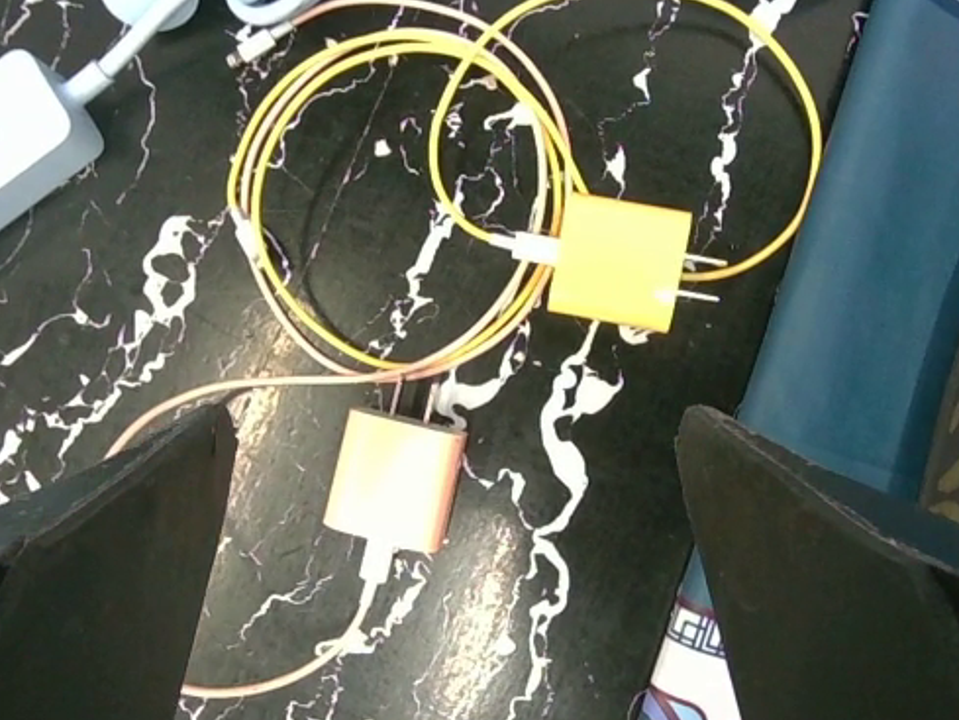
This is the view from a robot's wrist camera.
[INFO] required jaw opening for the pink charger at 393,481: 4 centimetres
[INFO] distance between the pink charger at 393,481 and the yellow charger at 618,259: 11 centimetres
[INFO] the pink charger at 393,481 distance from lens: 26 centimetres
